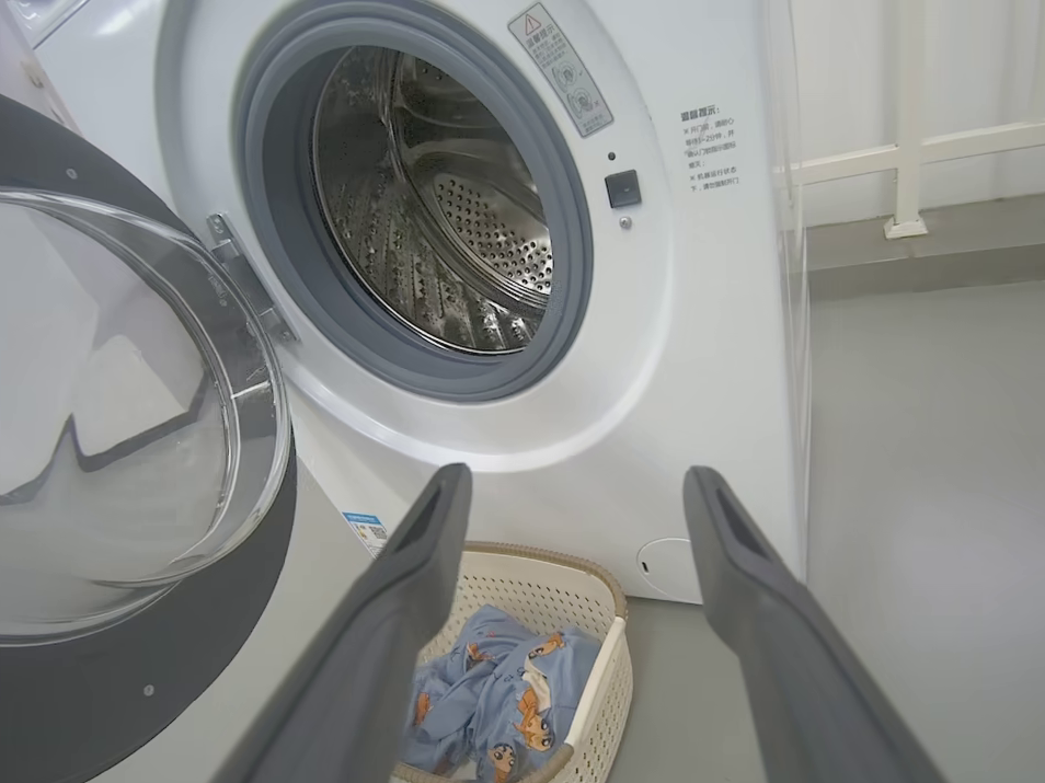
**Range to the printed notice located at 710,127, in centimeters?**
Approximately 29.8 cm.

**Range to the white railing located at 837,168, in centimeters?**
Approximately 94.8 cm.

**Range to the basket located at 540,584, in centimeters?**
Approximately 56.0 cm.

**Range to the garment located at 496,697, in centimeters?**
Approximately 47.8 cm.

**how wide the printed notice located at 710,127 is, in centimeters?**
Probably around 2.9 cm.

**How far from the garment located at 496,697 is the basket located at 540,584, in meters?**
Approximately 0.116 m.

